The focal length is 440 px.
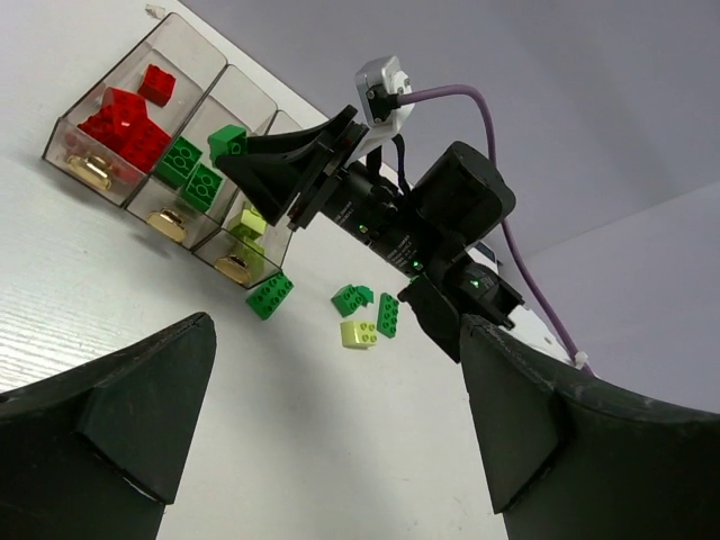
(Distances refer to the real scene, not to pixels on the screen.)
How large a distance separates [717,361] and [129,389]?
36.13 inches

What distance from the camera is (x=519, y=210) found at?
0.933m

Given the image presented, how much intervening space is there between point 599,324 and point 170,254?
82.0 cm

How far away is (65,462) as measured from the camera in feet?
0.242

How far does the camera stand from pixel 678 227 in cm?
84.9

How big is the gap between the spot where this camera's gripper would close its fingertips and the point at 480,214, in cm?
23.4

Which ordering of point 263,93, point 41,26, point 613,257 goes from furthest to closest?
point 613,257
point 263,93
point 41,26

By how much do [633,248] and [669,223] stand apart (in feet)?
0.252

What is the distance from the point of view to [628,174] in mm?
828

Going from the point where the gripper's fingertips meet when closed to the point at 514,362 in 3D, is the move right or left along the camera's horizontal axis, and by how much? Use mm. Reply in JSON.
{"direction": "right", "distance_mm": 42}

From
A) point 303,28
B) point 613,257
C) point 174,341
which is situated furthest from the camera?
point 613,257

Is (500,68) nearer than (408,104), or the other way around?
(408,104)

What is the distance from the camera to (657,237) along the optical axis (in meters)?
0.871

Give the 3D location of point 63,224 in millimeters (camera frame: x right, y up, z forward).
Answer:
(-260, 45, 394)

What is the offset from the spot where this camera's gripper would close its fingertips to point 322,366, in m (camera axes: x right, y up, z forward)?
(-0.031, -0.098, 0.402)

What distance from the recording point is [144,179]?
39.7cm

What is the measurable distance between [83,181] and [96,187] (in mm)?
14

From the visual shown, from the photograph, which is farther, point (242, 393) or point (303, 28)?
point (303, 28)

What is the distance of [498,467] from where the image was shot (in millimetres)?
109

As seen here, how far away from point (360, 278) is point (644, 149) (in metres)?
0.564

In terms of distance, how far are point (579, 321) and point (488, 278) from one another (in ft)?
2.119

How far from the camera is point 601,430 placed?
0.064m

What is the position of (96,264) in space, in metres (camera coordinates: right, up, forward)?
(-0.234, 0.009, 0.402)

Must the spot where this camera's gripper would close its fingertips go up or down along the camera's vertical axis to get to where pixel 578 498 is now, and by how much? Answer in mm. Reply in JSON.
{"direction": "down", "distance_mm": 20}

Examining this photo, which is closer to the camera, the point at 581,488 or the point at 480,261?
the point at 581,488

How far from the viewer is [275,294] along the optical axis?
1.724 ft

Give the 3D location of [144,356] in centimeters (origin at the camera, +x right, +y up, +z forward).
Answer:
(-4.8, -1.9, 10.3)
